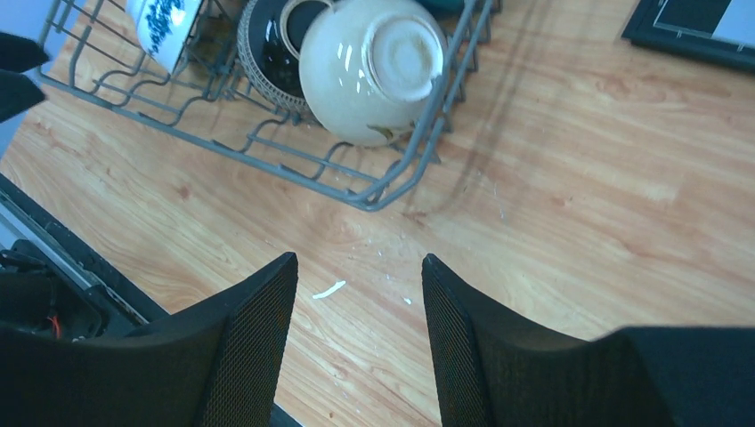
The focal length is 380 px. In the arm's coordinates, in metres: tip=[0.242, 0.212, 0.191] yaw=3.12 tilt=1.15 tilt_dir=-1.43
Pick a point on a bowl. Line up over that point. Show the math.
Bowl: at (373, 46)
Where the gripper would land: (439, 287)
Error right in the image ≈ -0.017 m
Error up in the image ≈ 0.147 m
Image right, in the arm's axes = (cos(yaw), sin(yaw)) = (cos(3.12), sin(3.12)) = (-1.000, 0.022)
Image up, in the arm's axes = (-sin(yaw), cos(yaw)) = (-0.022, -1.000)
Move = error right × image right + error up × image up = -0.017 × (-1.000, 0.022) + 0.147 × (-0.022, -1.000) = (0.014, -0.147) m
Goal = tip + move = (0.242, 0.212) + (0.014, -0.147) = (0.256, 0.065) m
Distance to move = √(0.014² + (-0.147)²) = 0.148 m
Already lined up (within 0.02 m)? 0.148 ≥ 0.02, so no
